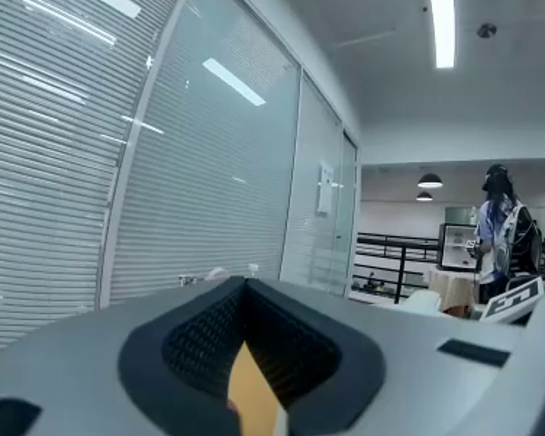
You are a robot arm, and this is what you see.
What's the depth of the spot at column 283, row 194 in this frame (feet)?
4.5 ft

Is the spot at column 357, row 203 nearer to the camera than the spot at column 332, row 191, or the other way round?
The spot at column 332, row 191

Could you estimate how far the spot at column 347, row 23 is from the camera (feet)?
6.5 ft

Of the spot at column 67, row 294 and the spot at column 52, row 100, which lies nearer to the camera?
The spot at column 52, row 100

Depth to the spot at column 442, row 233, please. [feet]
7.2 ft

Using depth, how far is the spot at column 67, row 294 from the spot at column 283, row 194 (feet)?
3.9 ft

